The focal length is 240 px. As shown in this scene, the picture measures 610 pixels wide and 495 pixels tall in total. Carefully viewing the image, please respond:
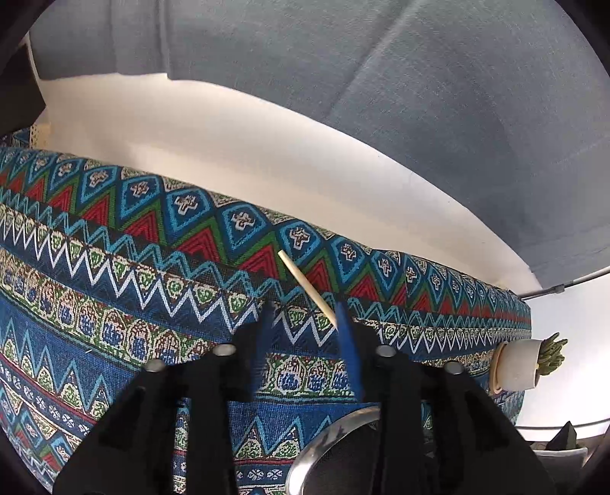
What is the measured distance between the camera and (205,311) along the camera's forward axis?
0.490ft

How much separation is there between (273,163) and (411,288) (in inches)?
8.31

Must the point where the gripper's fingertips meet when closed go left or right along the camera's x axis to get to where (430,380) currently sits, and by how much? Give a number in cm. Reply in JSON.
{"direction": "right", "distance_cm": 4.1}

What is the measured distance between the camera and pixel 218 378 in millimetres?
58

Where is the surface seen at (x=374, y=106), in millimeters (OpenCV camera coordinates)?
(62, -123, 172)

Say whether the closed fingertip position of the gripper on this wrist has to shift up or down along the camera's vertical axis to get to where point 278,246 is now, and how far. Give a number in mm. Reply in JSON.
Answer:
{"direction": "up", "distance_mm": 36}

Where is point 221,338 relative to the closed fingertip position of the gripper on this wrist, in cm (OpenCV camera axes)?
(-5.8, 2.9, 2.0)

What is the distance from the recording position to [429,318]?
0.238 metres

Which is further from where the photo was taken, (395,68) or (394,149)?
(394,149)

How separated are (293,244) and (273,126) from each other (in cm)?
12.2

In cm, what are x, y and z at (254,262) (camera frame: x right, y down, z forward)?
(-3.7, 1.0, 17.3)

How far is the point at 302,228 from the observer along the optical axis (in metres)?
0.198

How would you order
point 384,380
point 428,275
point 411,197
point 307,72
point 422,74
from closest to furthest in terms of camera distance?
point 384,380, point 422,74, point 307,72, point 428,275, point 411,197

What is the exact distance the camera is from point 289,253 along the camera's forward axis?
18.7cm

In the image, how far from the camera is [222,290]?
0.157 metres

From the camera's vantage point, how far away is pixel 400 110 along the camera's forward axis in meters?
0.168

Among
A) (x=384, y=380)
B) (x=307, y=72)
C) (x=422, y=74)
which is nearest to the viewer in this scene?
(x=384, y=380)

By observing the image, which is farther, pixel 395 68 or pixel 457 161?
pixel 457 161

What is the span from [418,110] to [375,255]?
0.476ft

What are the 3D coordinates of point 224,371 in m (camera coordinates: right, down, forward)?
(-0.025, 0.039, 0.065)

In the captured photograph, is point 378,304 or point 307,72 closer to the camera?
point 307,72

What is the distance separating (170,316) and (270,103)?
0.195 metres

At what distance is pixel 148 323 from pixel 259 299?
3.33 inches

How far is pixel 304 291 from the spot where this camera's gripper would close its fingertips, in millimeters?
57

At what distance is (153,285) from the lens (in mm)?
136

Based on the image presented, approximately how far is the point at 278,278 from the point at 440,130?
0.651 feet

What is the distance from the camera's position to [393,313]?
21.7 cm
